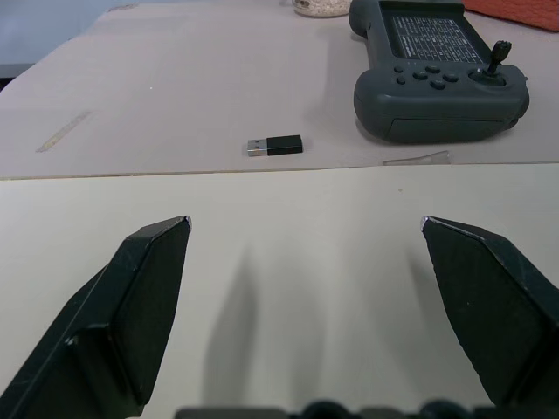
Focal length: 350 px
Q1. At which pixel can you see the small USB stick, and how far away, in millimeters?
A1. [274, 146], 210 mm

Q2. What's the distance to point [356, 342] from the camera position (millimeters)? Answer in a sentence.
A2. From the lens, point [356, 342] is about 123 mm away.

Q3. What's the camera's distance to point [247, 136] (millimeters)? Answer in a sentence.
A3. From the lens, point [247, 136] is about 228 mm away.

